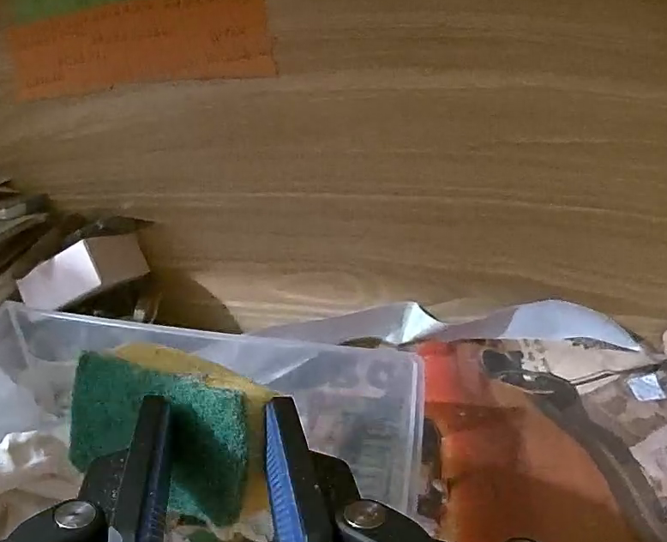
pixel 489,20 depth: 28.3 cm.
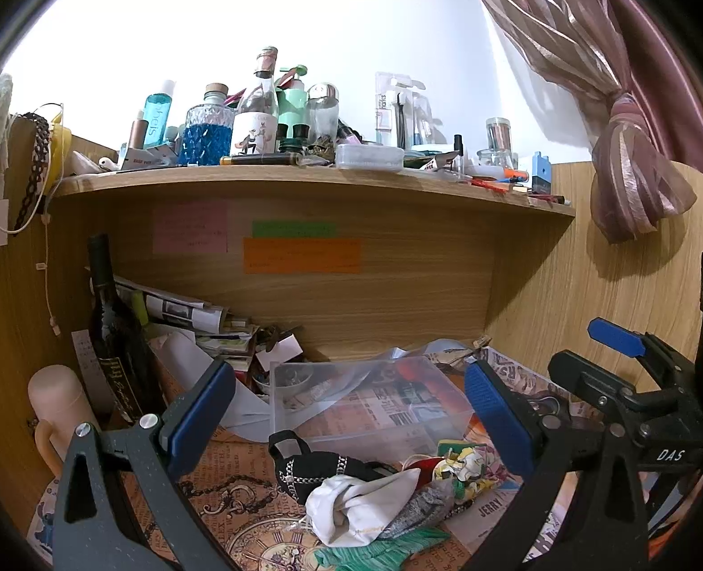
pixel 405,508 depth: 18.0 cm.
